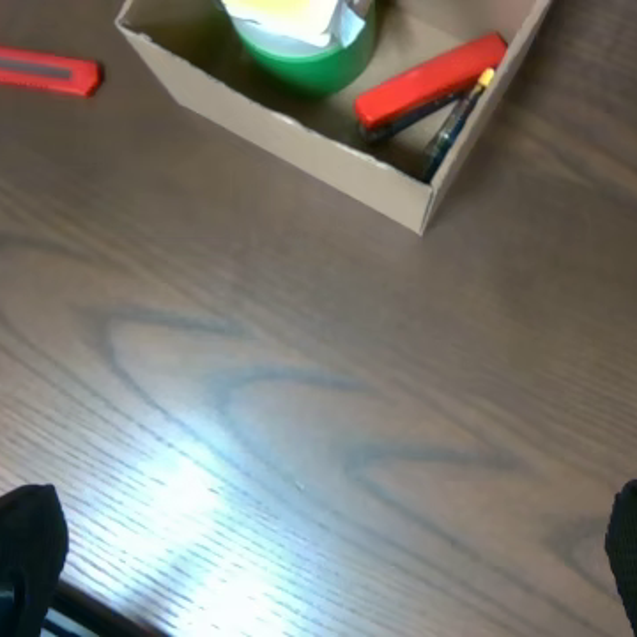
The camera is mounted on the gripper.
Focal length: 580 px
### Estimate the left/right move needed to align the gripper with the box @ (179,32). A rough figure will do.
left: 10cm

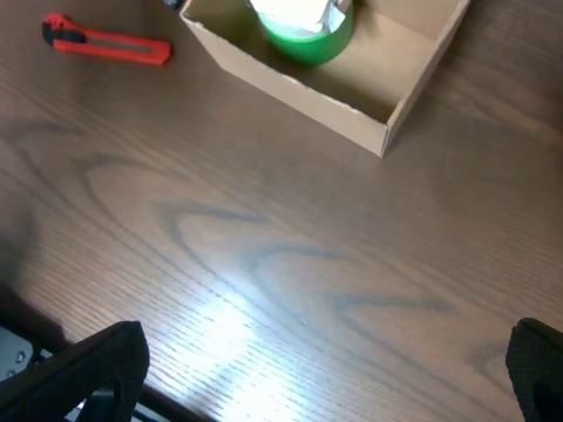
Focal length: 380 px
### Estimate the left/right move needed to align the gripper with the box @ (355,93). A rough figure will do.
right: 3cm

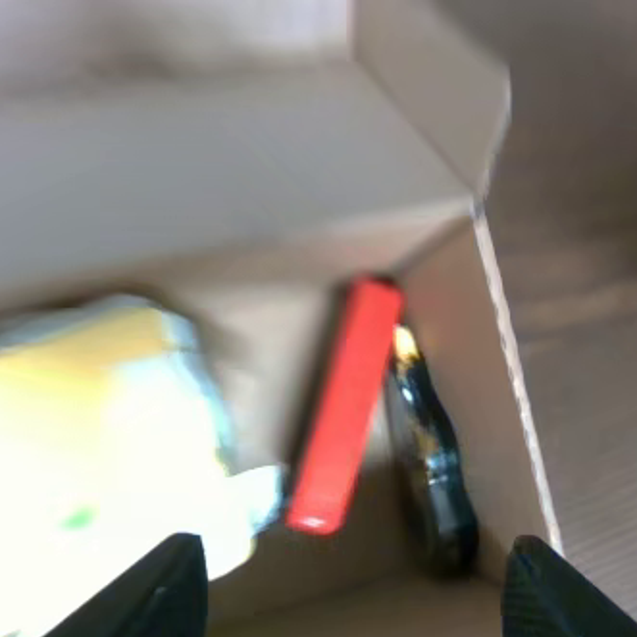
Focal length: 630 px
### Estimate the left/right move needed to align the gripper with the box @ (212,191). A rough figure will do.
left: 4cm

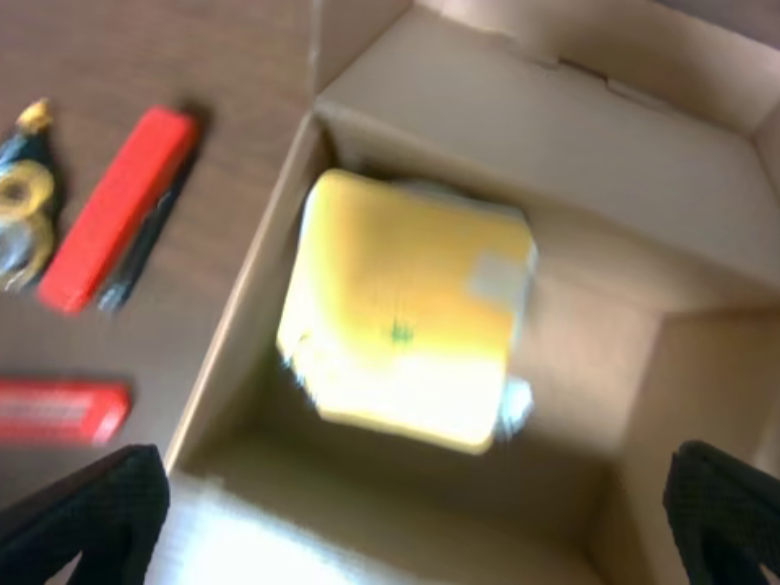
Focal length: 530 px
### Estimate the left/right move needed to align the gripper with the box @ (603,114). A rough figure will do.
right: 9cm

